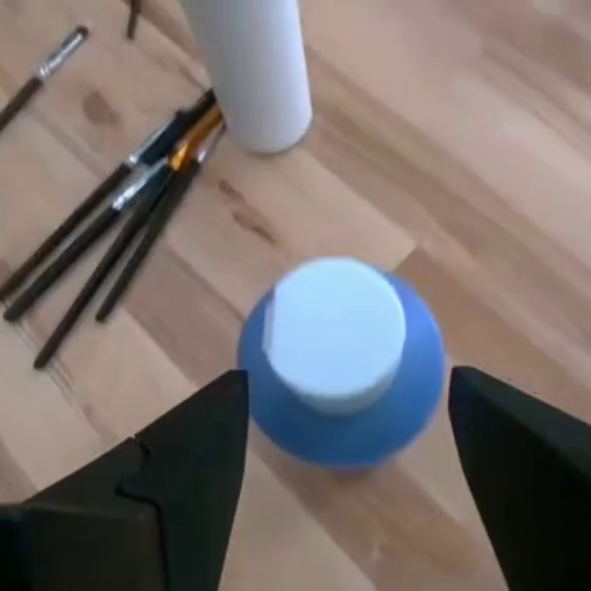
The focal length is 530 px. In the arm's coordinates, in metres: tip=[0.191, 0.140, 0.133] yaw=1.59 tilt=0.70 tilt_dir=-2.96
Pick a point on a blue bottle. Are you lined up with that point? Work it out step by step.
Blue bottle: at (339, 368)
Where the gripper would land if lowered vertically: (360, 385)
Gap right in the picture ≈ -0.003 m
Gap up in the picture ≈ 0.001 m
Picture right, in the arm's axes = (cos(yaw), sin(yaw)) = (cos(1.59), sin(1.59)) = (-0.019, 1.000)
Picture up, in the arm's axes = (-sin(yaw), cos(yaw)) = (-1.000, -0.019)
Move = gap right · picture right + gap up · picture up = -0.003 · (-0.019, 1.000) + 0.001 · (-1.000, -0.019) = (-0.001, -0.003) m
New position = tip + move = (0.191, 0.140) + (-0.001, -0.003) = (0.190, 0.137) m
Distance to move = √((-0.001)² + (-0.003)²) = 0.003 m
Lined up (within 0.02 m)? 0.003 < 0.02, so yes
